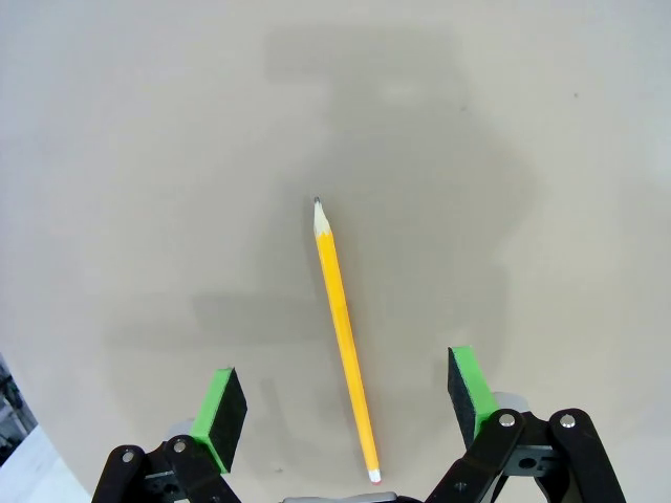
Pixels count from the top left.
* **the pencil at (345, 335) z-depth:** 17.7 centimetres
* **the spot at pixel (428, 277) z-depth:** 17.2 centimetres
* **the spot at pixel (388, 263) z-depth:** 17.1 centimetres
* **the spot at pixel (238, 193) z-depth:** 16.5 centimetres
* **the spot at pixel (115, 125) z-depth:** 15.7 centimetres
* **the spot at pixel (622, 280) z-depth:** 16.4 centimetres
